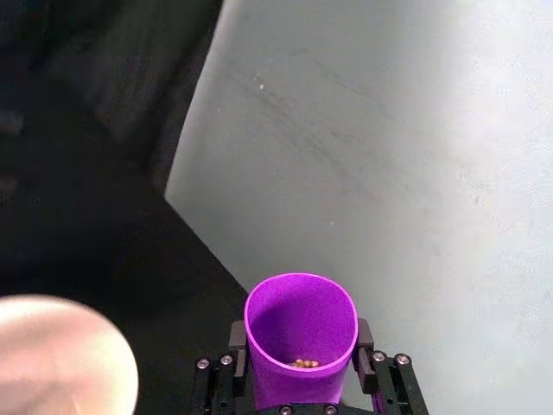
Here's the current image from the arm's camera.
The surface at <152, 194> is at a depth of 21.5 inches.
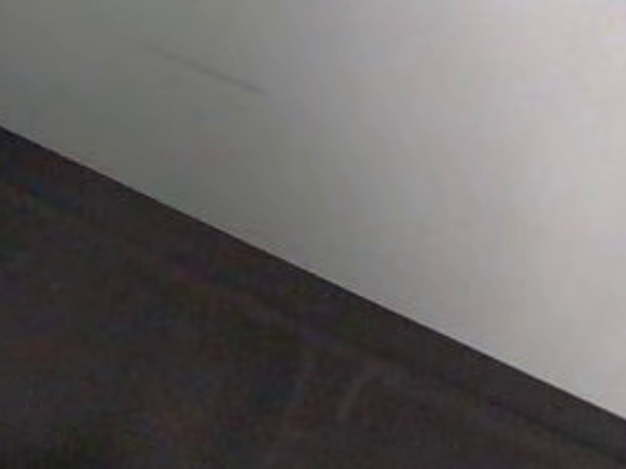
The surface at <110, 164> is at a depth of 31.5 inches.
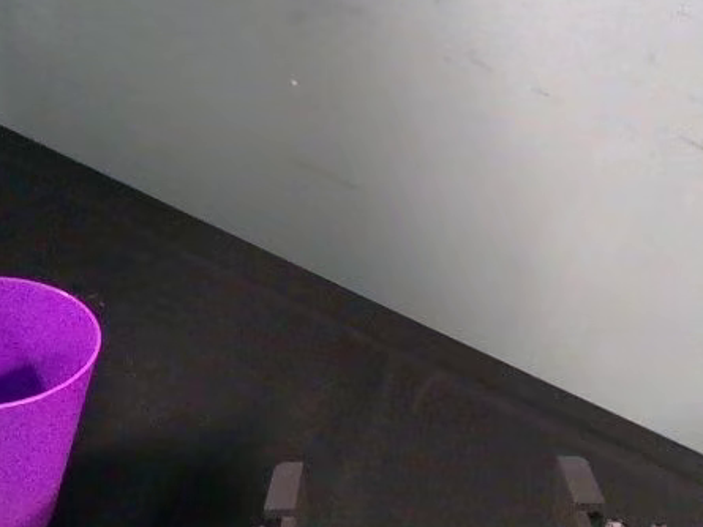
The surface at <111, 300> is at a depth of 14.8 inches.
